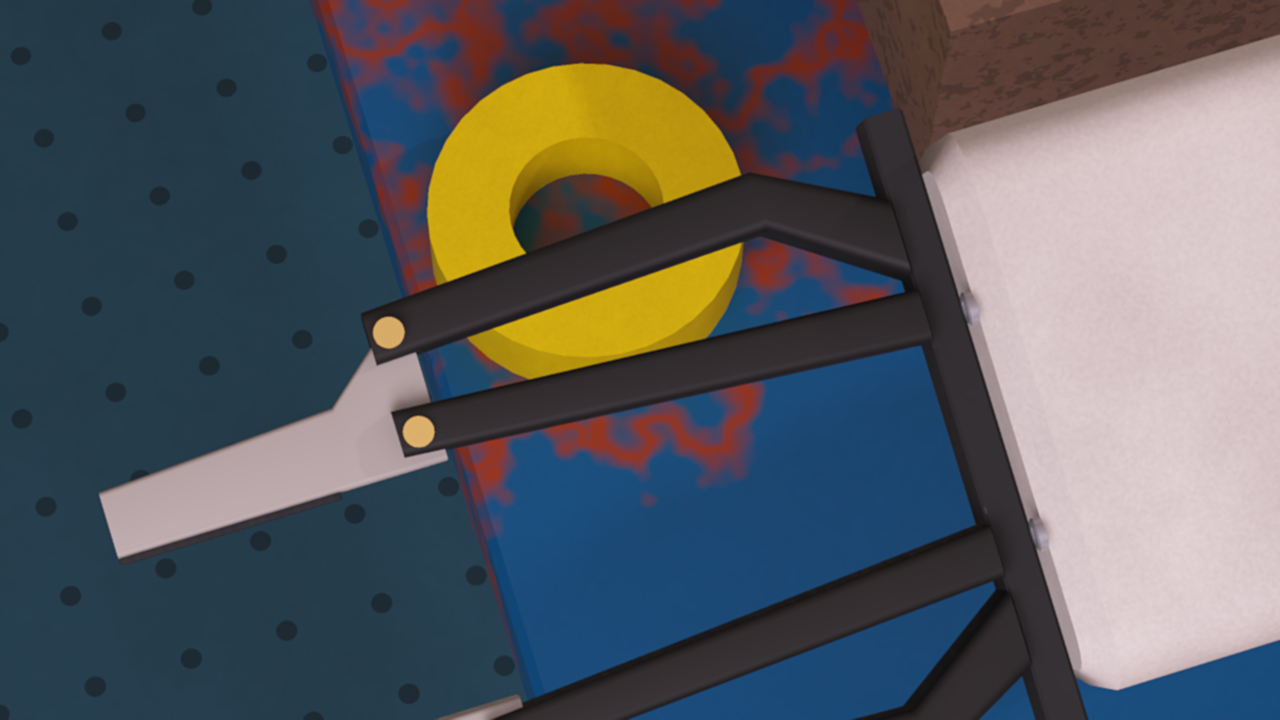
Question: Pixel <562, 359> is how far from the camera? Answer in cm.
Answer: 84.8 cm from the camera.

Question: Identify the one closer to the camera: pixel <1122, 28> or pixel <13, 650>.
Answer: Pixel <1122, 28> is nearer the lens.

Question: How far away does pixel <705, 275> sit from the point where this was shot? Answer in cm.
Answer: The camera is 85.2 cm from pixel <705, 275>.

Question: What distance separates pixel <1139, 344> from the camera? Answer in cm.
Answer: Roughly 59.6 cm.

